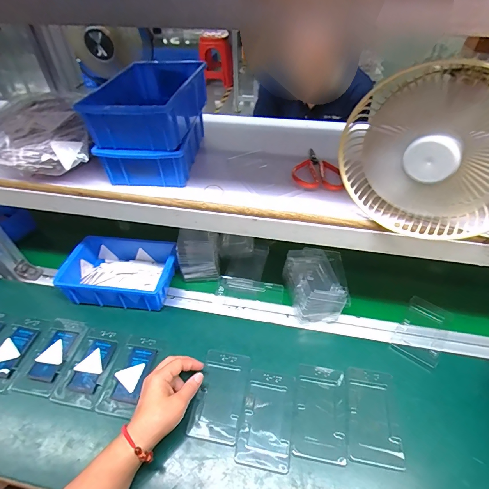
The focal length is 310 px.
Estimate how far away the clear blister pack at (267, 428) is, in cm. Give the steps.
Edge pixels: (279, 374), (259, 469)
Real size: about 14.3 cm
Size in the image = sqrt((279 - 259)^2 + (469 - 374)^2) = 97 px
Distance = focal length * real size / size in the image = 310 * 14.3 / 97 = 45.7 cm
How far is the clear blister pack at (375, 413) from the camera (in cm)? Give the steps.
Edge pixels: (374, 372), (376, 466)
Real size: about 14.0 cm
Size in the image = sqrt((376 - 374)^2 + (466 - 372)^2) = 94 px
Distance = focal length * real size / size in the image = 310 * 14.0 / 94 = 46.2 cm
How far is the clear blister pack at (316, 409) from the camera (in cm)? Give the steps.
Edge pixels: (320, 366), (320, 461)
Real size: about 14.3 cm
Size in the image = 461 - 366 = 95 px
Distance = focal length * real size / size in the image = 310 * 14.3 / 95 = 46.7 cm
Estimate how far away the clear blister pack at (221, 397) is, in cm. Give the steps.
Edge pixels: (227, 352), (210, 441)
Real size: about 14.1 cm
Size in the image = sqrt((227 - 210)^2 + (441 - 352)^2) = 91 px
Distance = focal length * real size / size in the image = 310 * 14.1 / 91 = 48.0 cm
